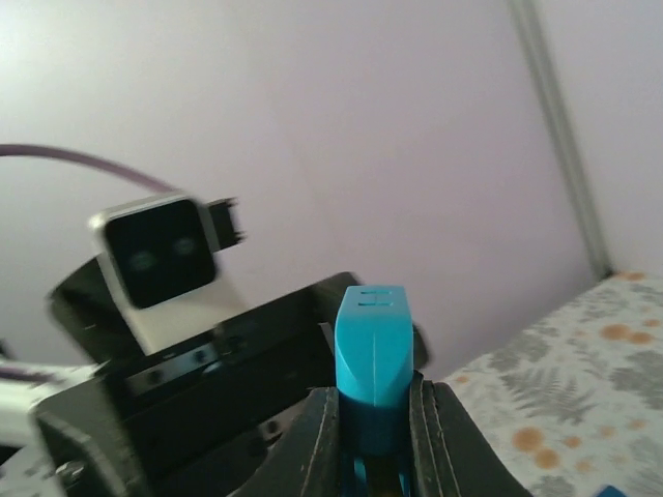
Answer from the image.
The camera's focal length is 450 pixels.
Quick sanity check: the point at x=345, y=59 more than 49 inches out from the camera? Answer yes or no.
No

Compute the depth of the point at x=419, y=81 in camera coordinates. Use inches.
~27.5 inches

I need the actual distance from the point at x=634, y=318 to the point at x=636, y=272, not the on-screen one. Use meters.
~0.137 meters

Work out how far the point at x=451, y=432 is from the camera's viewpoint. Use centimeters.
~6.8 centimeters

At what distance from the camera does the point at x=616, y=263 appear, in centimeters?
~80.4 centimeters

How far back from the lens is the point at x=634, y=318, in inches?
~26.0 inches

